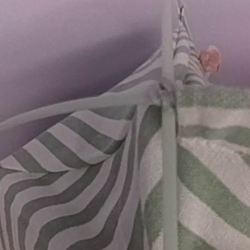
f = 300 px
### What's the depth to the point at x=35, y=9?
0.326 metres.

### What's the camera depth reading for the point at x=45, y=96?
0.415 metres.

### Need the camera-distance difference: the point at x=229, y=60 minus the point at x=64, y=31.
0.140 metres.

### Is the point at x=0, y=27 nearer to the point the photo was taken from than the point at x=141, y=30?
Yep.

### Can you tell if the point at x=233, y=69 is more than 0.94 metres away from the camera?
Nope.

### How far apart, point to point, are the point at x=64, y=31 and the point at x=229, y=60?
0.294 metres.

